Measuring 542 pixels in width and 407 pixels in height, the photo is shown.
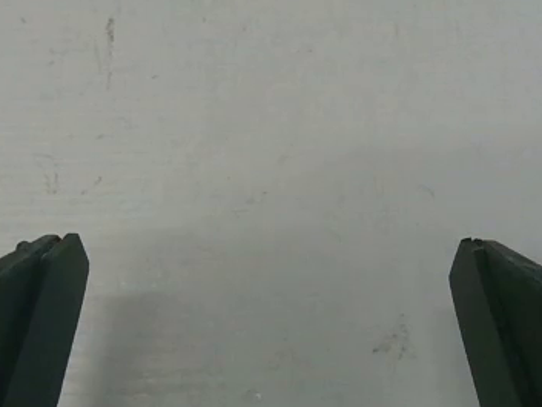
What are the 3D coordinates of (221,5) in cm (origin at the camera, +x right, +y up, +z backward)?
(-1.7, 6.9, -22.8)

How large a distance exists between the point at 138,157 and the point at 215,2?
65mm

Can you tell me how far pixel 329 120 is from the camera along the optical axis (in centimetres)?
21.3

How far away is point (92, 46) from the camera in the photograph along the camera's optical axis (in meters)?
0.218

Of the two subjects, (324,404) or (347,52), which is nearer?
(324,404)

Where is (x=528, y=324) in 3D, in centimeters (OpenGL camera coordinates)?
(4.2, -2.0, -10.9)

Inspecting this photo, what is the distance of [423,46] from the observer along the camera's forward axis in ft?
0.746

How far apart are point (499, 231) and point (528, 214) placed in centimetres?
1.2

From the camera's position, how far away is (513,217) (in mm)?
204

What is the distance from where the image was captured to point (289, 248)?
0.195 metres

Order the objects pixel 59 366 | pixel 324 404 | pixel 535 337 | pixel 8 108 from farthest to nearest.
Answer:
pixel 8 108
pixel 324 404
pixel 59 366
pixel 535 337

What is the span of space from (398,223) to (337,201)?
0.064ft

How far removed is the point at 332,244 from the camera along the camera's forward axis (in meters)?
0.197

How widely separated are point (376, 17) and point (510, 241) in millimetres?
90

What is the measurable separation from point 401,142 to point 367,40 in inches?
1.59

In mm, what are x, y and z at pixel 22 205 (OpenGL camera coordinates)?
(-72, 0, -195)

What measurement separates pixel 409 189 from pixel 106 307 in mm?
96

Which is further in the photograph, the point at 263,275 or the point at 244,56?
the point at 244,56

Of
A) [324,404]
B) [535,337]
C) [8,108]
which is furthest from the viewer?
[8,108]

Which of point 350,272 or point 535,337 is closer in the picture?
point 535,337

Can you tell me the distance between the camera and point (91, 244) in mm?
192

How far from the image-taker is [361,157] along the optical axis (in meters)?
0.209

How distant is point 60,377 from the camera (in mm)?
138
